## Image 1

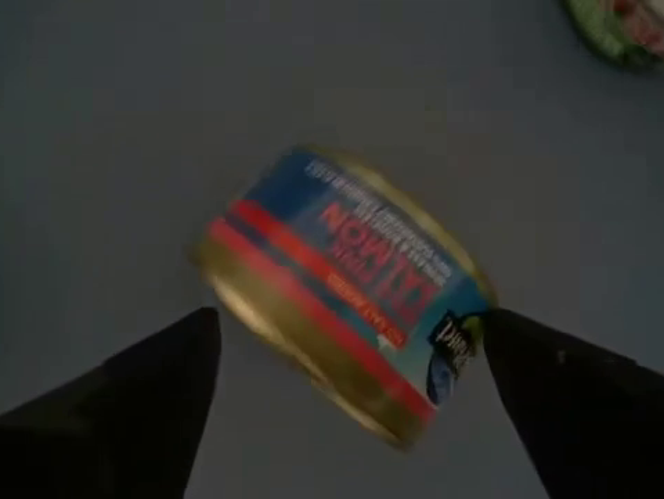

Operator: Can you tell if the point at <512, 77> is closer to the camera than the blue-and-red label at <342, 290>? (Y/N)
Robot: N.
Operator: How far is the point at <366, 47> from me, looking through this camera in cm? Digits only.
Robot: 17.8
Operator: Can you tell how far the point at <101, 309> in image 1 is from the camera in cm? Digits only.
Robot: 16.6
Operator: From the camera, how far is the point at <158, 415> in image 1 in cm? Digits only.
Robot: 7.7
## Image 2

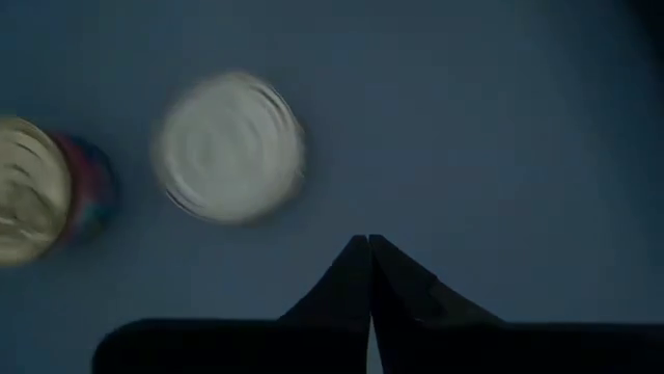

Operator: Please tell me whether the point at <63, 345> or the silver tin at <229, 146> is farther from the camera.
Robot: point at <63, 345>
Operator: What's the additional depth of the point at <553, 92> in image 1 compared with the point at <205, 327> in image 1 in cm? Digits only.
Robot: 9.0
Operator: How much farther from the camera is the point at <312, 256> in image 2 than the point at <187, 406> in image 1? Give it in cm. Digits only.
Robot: 12.2
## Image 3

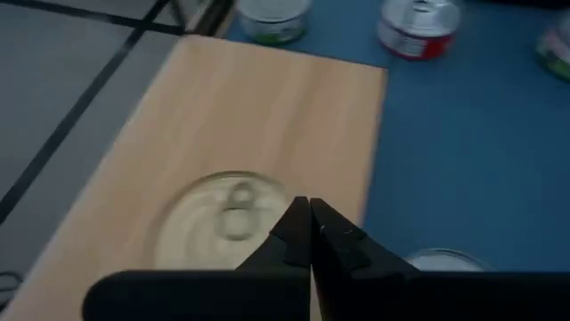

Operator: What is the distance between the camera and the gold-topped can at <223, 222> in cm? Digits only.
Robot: 15.3
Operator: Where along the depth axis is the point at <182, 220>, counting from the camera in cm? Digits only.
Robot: 15.5
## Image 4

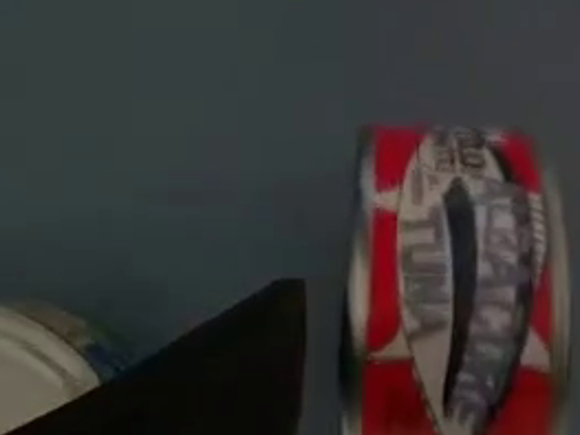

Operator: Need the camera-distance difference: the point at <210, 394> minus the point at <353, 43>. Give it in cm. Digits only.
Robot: -12.1
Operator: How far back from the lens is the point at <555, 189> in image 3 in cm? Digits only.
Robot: 24.1
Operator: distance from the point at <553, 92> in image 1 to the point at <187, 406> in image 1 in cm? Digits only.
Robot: 18.7
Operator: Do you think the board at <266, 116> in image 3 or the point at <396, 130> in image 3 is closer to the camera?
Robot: board at <266, 116> in image 3
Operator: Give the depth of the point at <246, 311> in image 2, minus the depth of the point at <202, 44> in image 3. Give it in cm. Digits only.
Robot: -5.5
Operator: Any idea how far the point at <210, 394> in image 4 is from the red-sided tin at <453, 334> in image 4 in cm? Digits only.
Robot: 4.6
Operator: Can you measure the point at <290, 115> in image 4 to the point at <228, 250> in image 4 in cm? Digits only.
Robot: 3.9
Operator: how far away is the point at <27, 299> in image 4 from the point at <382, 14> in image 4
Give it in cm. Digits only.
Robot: 11.6
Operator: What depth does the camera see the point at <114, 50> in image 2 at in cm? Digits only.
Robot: 23.6
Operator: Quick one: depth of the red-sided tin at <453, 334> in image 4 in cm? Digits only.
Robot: 10.6
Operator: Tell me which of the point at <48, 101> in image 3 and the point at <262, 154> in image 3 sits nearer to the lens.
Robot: point at <262, 154> in image 3
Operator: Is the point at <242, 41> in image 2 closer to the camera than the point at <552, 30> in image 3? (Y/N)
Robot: Y.
